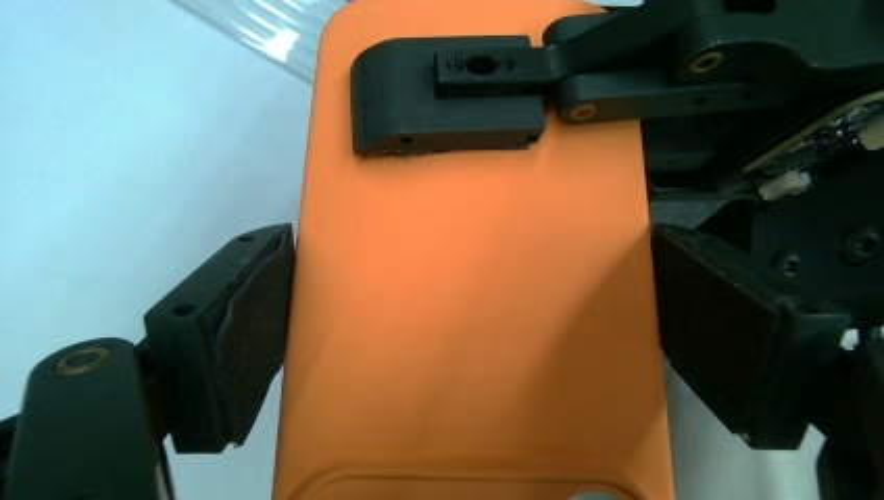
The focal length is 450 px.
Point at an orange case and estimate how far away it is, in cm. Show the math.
Position in the image: (474, 388)
Endpoints: (299, 250), (649, 250)
Apparent size = 649 - 299 = 350 px
Actual size ~ 6.8 cm
Distance = focal length * actual size / apparent size = 450 * 6.8 / 350 = 8.7 cm
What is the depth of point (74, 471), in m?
0.05
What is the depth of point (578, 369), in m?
0.08
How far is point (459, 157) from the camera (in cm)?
9.2
